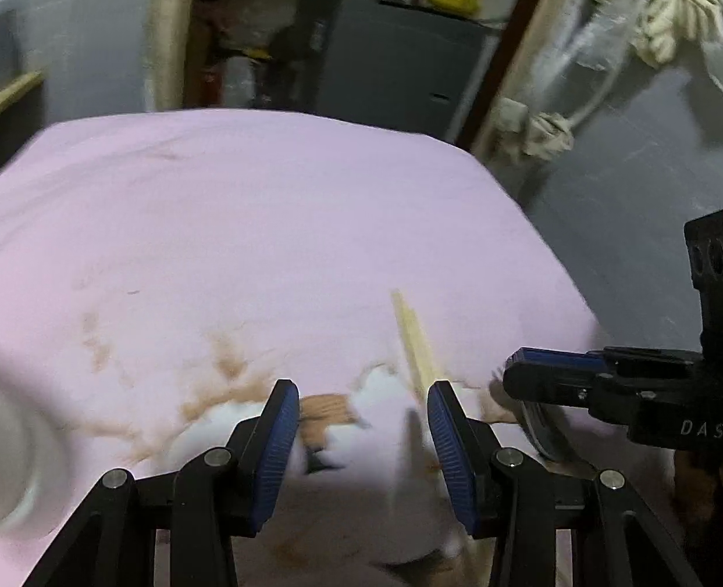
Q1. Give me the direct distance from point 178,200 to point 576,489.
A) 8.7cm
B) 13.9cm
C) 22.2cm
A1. C

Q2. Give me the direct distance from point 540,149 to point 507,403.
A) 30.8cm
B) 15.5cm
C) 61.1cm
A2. C

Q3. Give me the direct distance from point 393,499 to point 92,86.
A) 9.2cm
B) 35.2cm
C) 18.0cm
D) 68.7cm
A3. D

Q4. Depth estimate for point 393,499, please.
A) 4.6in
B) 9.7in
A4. A

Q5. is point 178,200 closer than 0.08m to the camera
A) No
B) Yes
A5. A

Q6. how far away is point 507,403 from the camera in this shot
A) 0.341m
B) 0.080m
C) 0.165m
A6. C

